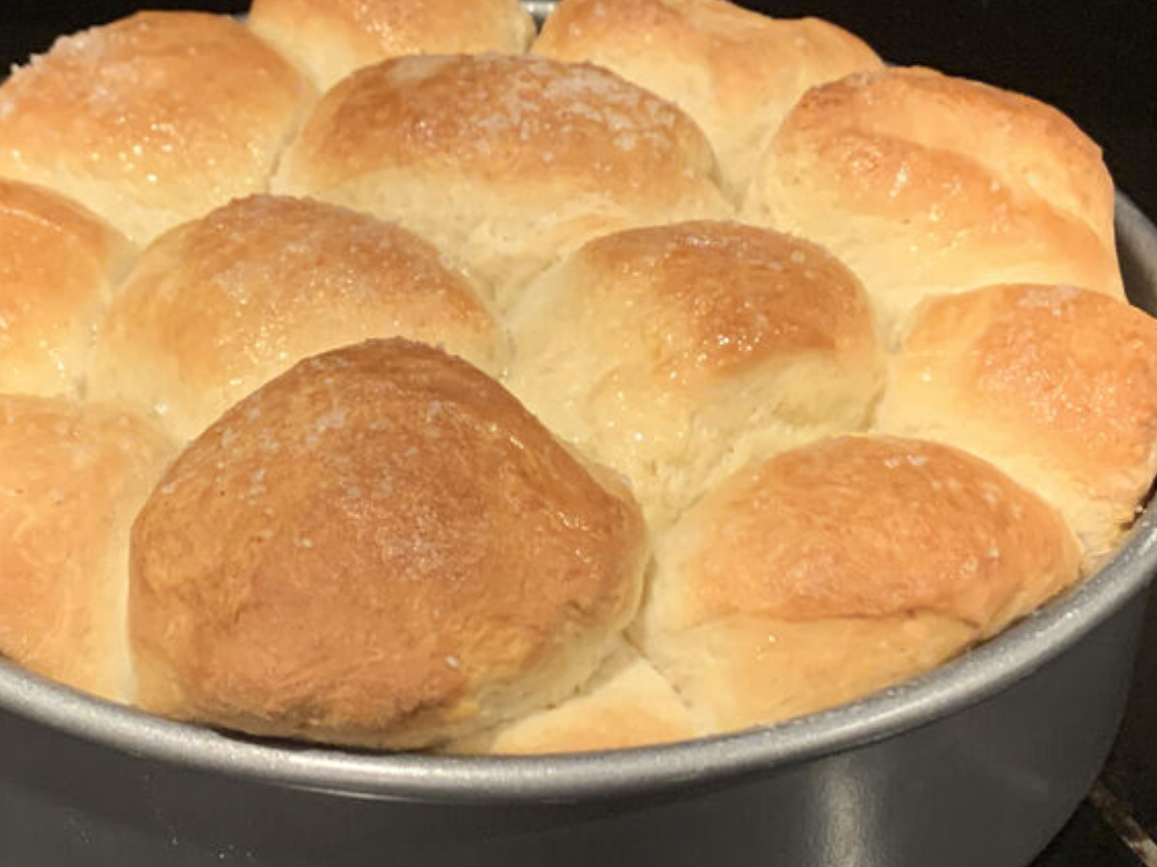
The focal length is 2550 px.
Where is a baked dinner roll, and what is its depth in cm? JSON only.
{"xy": [376, 558], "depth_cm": 36.4}
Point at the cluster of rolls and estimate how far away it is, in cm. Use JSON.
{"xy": [485, 361], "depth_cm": 41.8}
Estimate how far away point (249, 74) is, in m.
0.48
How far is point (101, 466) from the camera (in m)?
0.39
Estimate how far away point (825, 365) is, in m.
0.41
